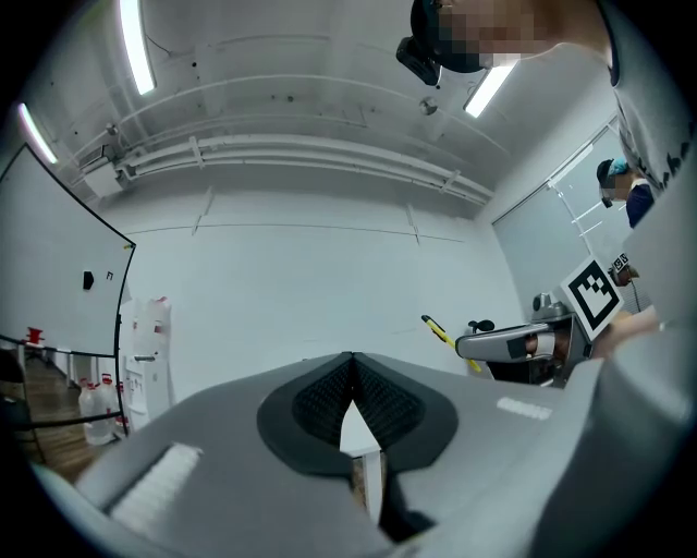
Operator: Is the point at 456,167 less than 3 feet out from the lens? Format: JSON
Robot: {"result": false}
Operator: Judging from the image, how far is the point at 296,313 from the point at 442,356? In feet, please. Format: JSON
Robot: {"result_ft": 4.7}
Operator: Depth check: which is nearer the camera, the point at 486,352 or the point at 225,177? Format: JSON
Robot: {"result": "point at 486,352"}
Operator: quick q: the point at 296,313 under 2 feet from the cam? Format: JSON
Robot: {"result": false}
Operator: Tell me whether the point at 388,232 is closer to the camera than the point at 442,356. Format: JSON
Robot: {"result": false}
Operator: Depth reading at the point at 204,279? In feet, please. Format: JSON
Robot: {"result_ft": 3.8}
